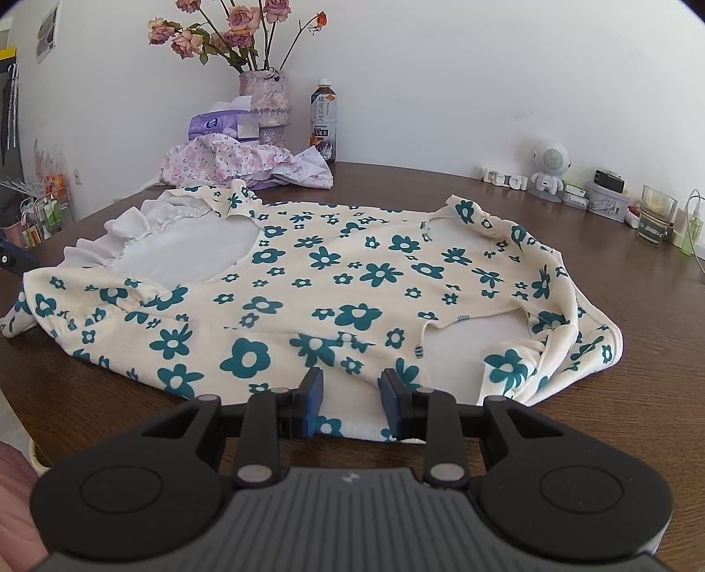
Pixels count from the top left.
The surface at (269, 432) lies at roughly 73mm from the camera.
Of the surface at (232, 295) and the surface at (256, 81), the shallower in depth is the surface at (232, 295).
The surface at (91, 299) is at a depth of 205mm.
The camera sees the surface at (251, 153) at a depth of 495mm.
